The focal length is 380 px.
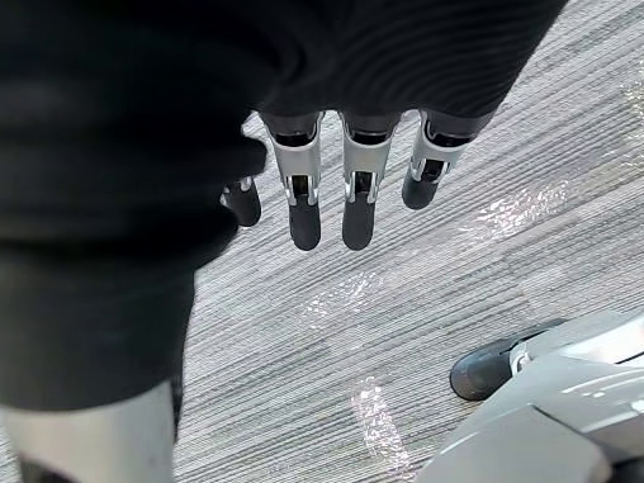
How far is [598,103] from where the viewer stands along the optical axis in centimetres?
47.5

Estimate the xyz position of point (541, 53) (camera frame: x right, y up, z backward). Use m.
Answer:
(0.291, 0.248, -0.504)

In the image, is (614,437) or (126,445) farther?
(614,437)

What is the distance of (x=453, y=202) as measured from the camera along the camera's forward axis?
0.516 m

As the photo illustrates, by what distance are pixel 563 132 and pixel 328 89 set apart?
0.521 m

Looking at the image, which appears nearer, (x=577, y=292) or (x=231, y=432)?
(x=577, y=292)

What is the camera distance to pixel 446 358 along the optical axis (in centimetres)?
49.3

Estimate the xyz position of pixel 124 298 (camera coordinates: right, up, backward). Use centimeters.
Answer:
(-2.5, -0.7, -4.9)

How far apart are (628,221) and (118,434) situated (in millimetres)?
559

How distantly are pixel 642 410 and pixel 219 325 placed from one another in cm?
57.7

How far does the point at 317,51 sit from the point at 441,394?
51.0 centimetres

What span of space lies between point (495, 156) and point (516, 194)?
59 mm

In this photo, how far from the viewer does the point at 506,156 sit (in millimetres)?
502

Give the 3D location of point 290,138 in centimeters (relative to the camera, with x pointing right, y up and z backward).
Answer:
(-1.0, 3.2, -12.1)

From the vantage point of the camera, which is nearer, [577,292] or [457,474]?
[457,474]

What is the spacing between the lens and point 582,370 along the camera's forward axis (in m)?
0.168

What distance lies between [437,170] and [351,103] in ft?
0.257

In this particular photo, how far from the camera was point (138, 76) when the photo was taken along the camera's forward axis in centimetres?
4.3

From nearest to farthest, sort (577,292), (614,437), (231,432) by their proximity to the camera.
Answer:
(614,437)
(577,292)
(231,432)

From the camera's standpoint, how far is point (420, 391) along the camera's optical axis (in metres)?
0.498

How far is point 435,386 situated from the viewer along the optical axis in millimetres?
492

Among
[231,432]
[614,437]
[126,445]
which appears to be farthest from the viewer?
[231,432]

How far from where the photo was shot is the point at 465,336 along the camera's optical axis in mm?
489
